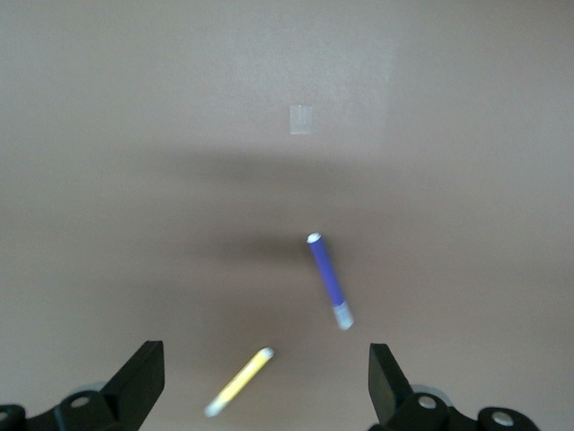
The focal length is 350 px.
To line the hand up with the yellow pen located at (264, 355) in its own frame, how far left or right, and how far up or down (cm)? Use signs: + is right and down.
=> -2.4, 14.1
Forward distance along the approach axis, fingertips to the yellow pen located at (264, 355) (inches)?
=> 11.0
